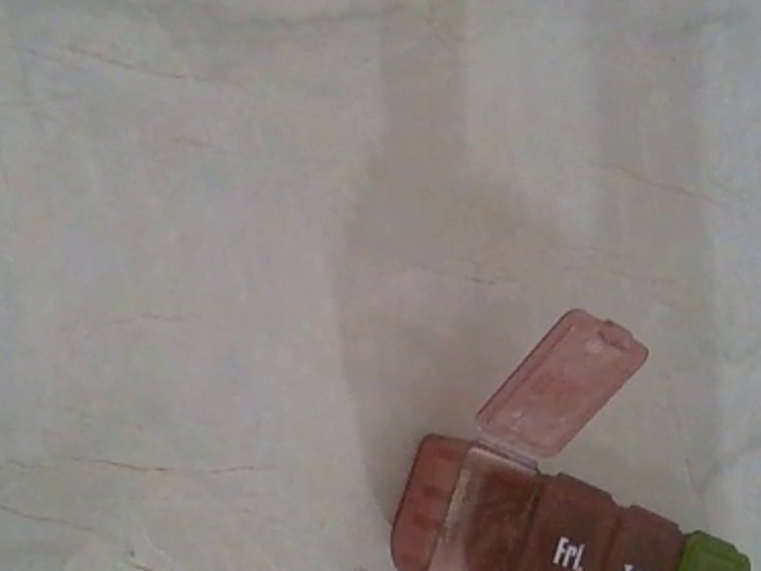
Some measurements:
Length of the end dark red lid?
4.0 cm.
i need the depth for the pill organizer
20.7 cm.
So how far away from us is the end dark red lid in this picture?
19.2 cm.
